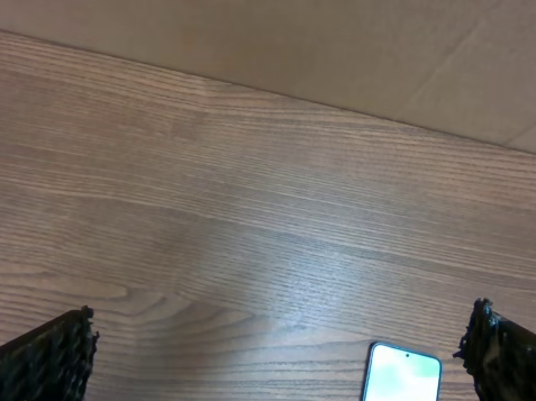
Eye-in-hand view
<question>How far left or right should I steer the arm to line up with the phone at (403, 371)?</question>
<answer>Right 13.9 cm.</answer>
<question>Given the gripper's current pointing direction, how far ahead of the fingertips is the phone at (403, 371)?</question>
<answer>Approximately 18.8 cm.</answer>
